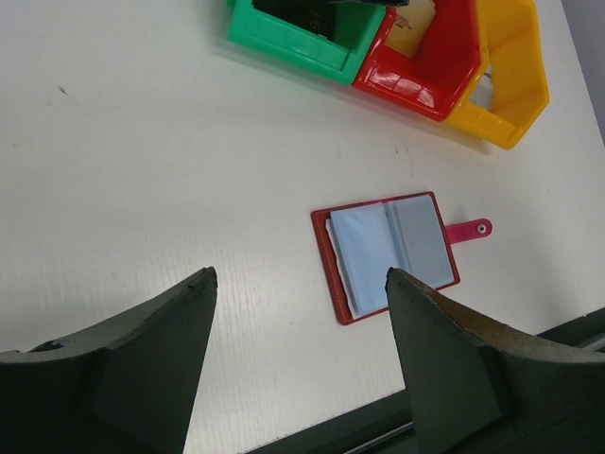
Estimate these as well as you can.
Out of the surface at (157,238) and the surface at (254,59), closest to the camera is the surface at (157,238).
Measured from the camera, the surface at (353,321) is 32.2 cm away.
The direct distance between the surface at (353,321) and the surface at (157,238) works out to 17.4 cm.
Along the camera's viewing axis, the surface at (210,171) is 29.3 cm out.
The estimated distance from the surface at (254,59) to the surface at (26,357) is 32.7 cm.
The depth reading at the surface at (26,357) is 6.1 cm.
